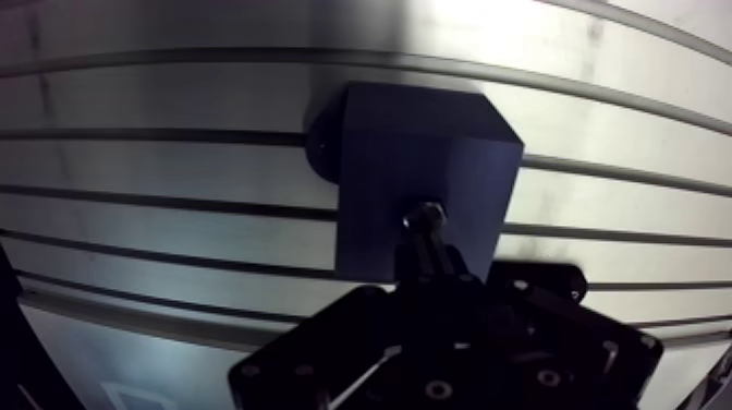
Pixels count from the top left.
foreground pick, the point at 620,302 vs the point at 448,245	the point at 448,245
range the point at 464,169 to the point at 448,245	3.3 centimeters
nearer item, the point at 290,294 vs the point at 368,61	the point at 368,61
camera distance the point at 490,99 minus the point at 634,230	-4.1 centimeters
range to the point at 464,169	16.7 centimeters
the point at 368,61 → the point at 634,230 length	22.7 centimeters
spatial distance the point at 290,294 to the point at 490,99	19.4 centimeters
